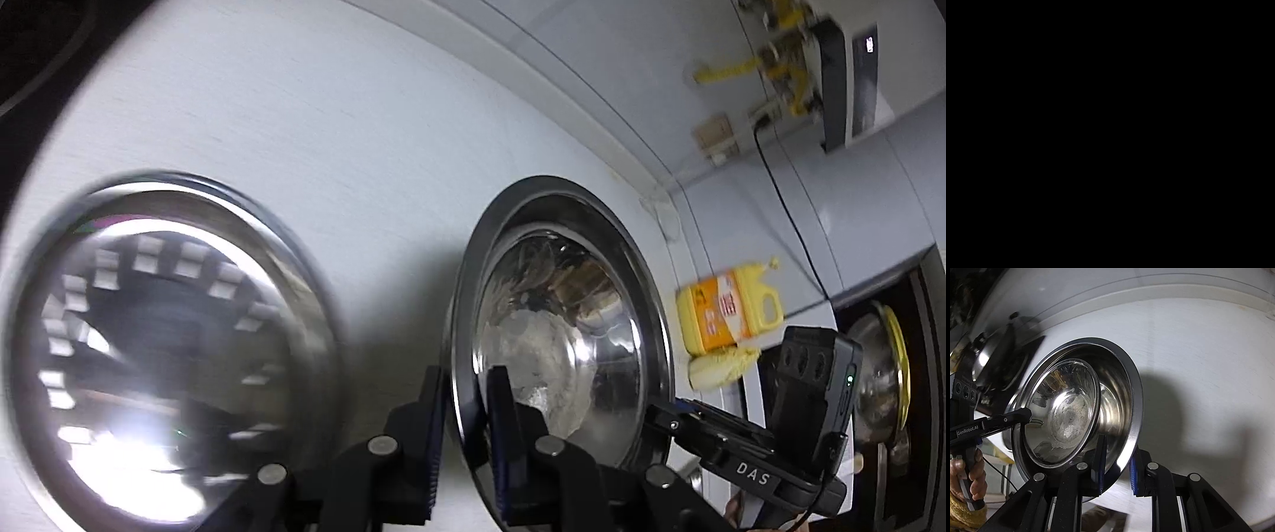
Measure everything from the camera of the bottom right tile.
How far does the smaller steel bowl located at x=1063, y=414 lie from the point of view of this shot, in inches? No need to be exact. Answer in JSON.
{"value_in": 7}
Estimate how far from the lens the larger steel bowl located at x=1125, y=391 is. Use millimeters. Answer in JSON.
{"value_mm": 140}
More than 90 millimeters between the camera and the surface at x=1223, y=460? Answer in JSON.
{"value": true}
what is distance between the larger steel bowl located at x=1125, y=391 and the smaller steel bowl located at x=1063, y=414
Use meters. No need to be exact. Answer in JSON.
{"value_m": 0.10}
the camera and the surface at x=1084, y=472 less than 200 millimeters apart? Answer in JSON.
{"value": true}
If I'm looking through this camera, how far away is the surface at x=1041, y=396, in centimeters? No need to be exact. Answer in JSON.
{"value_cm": 19}
